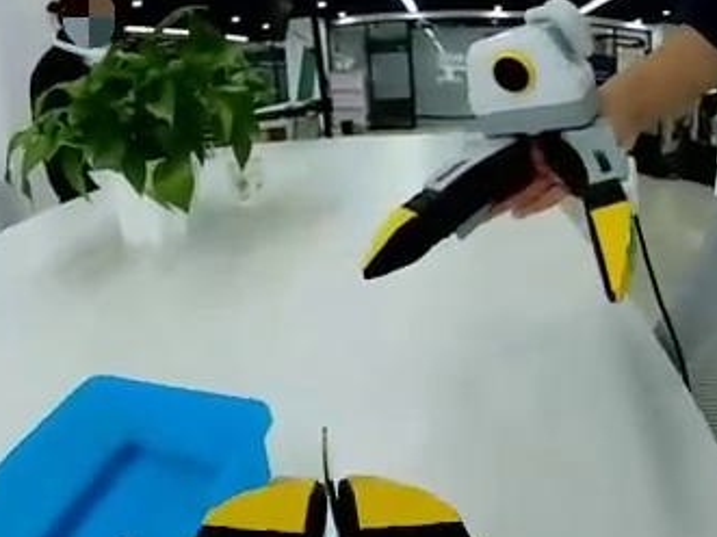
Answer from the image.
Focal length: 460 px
Prompt: Is it the spot at (x=178, y=397) or the spot at (x=174, y=94) that's closer to the camera?
A) the spot at (x=174, y=94)
B) the spot at (x=178, y=397)
Response: B) the spot at (x=178, y=397)

Prompt: how far the spot at (x=423, y=87) from the spot at (x=174, y=94)
A) 102 inches
B) 438 inches
C) 211 inches
D) 49 inches
Response: C) 211 inches

Prompt: I'd like the distance from the camera to the spot at (x=618, y=89).
A) 17 inches
B) 11 inches
Response: B) 11 inches

Prompt: Let me know the depth of the spot at (x=423, y=87).
A) 210 inches
B) 294 inches
C) 150 inches
Response: A) 210 inches

Prompt: In the actual world, the spot at (x=226, y=94) is how far from the spot at (x=494, y=397)?
A) 19 inches
B) 9 inches
C) 41 inches
Response: A) 19 inches

Prompt: How far away from the viewer does the spot at (x=226, y=94) sit?
A) 7 inches
B) 10 inches
C) 22 inches
D) 15 inches
Response: C) 22 inches

